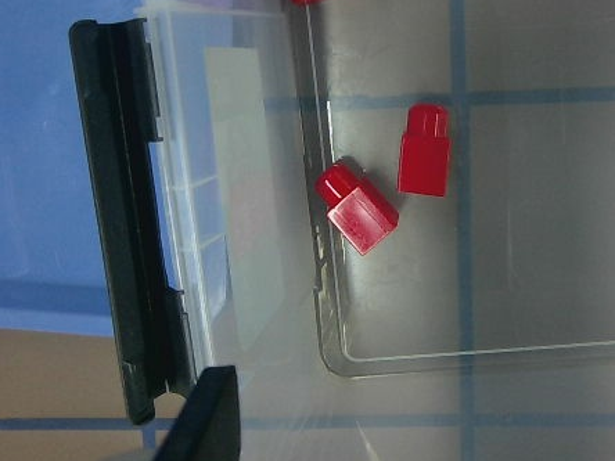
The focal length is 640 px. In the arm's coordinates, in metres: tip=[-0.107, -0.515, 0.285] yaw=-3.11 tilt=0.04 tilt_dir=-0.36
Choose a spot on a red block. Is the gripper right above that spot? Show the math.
Red block: pixel (424, 161)
Going straight down, the gripper lands at: (417, 198)
Error right in the image ≈ 0.005 m
Error up in the image ≈ 0.024 m
Image right, in the arm's axes = (cos(yaw), sin(yaw)) = (cos(-3.11), sin(-3.11)) = (-1.000, -0.032)
Image up, in the arm's axes = (-sin(yaw), cos(yaw)) = (0.032, -1.000)
Move = error right × image right + error up × image up = 0.005 × (-1.000, -0.032) + 0.024 × (0.032, -1.000) = (-0.004, -0.024) m
Goal = tip + move = (-0.107, -0.515) + (-0.004, -0.024) = (-0.111, -0.539) m
Length of the move = √((-0.004)² + (-0.024)²) = 0.024 m
Lined up (within 0.02 m)? 0.024 ≥ 0.02, so no
